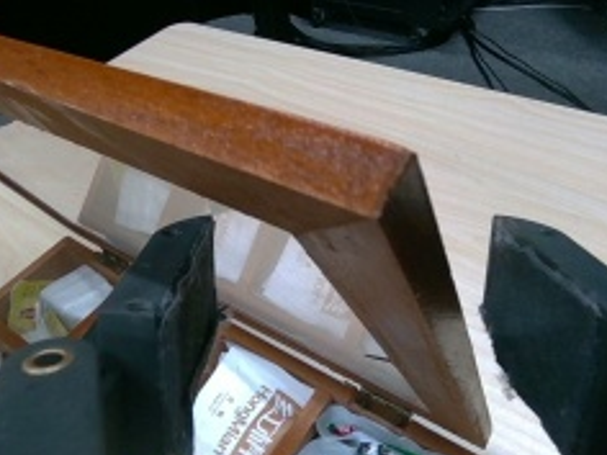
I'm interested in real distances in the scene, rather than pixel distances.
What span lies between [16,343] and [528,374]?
0.27m

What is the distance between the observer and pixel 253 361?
0.26 metres

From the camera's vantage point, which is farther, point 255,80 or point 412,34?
point 412,34

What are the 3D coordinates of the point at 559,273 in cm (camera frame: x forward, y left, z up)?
(7.9, -3.6, -0.7)

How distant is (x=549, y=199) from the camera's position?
0.38 m

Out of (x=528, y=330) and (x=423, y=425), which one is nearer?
(x=528, y=330)

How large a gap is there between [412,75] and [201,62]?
0.721 ft

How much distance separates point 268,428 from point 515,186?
0.815 feet

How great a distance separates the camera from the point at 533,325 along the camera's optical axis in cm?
8.5

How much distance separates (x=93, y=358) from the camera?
0.216 ft

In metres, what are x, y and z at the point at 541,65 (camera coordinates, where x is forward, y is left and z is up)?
(1.653, -0.709, 0.483)

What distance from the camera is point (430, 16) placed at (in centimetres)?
176.0

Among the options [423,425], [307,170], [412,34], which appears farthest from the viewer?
[412,34]

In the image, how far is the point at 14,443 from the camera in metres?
0.05

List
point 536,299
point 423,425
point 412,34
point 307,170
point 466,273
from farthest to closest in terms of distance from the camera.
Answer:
point 412,34, point 466,273, point 423,425, point 536,299, point 307,170

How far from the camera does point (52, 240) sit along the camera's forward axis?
1.347 feet

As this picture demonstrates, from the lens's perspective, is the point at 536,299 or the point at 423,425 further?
the point at 423,425

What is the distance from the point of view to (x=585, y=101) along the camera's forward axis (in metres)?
1.50

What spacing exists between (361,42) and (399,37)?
130 mm

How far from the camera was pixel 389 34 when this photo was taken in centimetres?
186.1

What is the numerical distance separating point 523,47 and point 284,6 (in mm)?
761

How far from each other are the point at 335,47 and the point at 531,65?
1.988ft

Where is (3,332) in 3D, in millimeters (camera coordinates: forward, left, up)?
(288, 154, -54)
